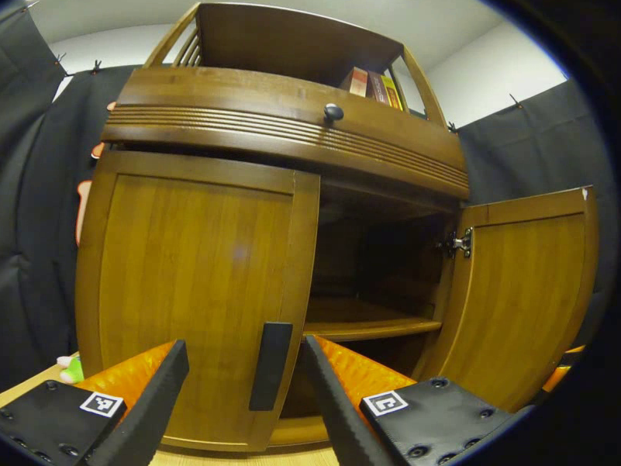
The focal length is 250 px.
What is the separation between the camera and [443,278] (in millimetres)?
395

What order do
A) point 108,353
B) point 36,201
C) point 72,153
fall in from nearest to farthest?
point 108,353 < point 36,201 < point 72,153

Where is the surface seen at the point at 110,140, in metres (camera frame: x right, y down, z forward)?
(-0.224, -0.127, 0.200)

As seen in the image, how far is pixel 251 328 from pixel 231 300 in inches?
1.79

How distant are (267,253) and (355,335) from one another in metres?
0.184

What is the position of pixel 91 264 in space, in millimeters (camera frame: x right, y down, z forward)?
(-235, 43, 192)

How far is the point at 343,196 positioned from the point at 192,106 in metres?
0.251

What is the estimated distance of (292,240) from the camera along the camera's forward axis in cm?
28.1

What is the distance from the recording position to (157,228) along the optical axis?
0.228m

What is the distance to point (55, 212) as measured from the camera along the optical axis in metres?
0.523

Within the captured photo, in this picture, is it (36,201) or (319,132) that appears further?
(36,201)

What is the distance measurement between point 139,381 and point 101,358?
226 mm

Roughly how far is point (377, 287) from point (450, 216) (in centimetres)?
29.3

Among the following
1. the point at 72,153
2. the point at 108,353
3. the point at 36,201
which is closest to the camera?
the point at 108,353

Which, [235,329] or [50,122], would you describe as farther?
[50,122]

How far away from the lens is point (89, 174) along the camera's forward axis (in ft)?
1.966

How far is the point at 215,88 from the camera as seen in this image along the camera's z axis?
0.831ft

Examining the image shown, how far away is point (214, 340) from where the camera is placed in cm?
24.3

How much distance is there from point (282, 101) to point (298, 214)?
170 mm

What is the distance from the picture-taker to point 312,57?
0.602 meters

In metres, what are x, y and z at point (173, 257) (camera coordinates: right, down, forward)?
(-0.144, 0.030, 0.233)

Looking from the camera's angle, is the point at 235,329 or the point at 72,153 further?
the point at 72,153

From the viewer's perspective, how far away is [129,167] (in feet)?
0.706
